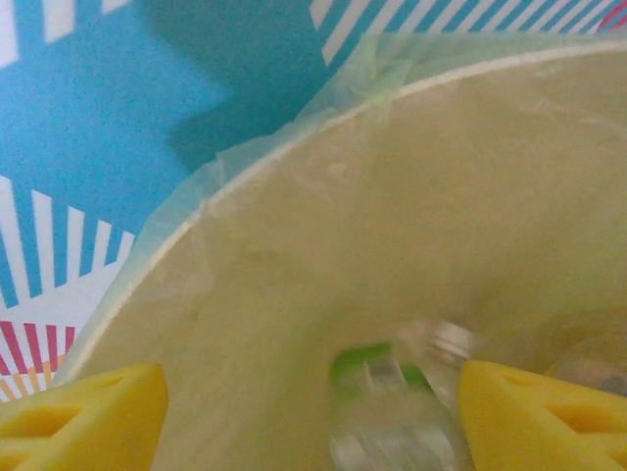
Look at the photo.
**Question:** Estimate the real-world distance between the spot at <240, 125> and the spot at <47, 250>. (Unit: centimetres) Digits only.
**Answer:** 8.5

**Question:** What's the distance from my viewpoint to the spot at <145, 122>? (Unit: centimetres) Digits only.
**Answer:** 9.5

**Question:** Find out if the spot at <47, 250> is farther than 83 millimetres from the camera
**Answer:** Yes.

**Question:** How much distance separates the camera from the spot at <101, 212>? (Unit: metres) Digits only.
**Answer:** 0.124

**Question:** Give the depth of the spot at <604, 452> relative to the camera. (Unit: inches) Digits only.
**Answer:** 2.2

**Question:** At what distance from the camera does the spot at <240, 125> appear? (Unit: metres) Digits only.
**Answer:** 0.107

